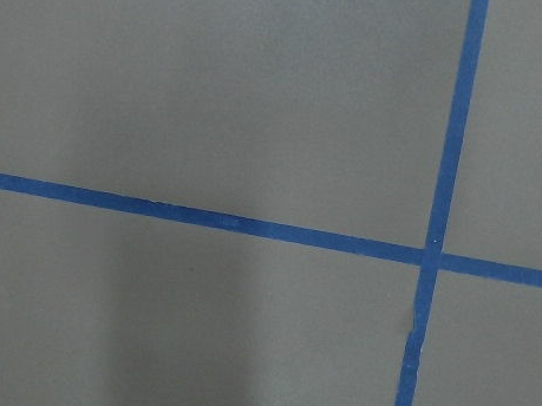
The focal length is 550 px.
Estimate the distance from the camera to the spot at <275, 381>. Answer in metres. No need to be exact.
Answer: 0.34
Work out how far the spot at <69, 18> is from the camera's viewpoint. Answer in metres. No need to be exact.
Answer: 0.33
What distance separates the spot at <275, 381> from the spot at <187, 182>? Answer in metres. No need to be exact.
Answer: 0.13
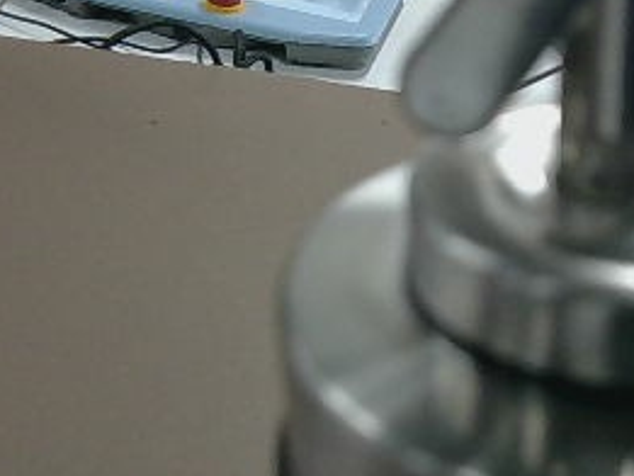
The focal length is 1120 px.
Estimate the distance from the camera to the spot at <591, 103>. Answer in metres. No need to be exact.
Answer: 0.16
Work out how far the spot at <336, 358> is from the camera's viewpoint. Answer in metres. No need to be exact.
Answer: 0.18
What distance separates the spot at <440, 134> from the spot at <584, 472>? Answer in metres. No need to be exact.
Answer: 0.05
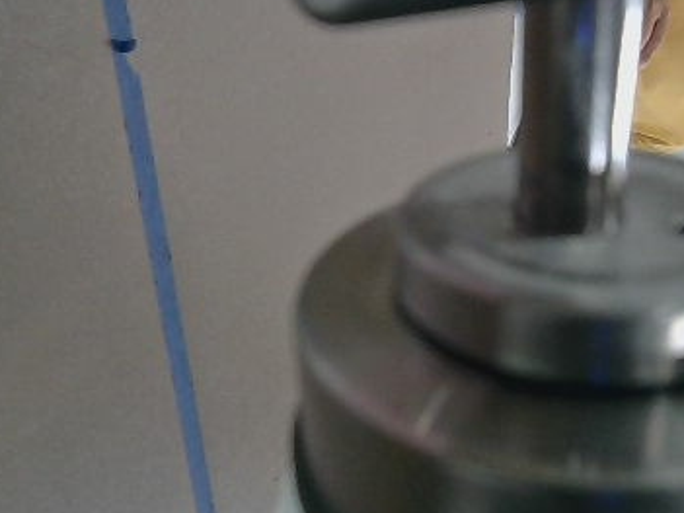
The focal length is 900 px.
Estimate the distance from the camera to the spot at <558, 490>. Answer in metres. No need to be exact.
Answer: 0.14
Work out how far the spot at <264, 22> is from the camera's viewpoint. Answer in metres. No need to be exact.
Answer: 0.35
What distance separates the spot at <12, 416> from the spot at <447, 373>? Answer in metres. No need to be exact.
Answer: 0.17
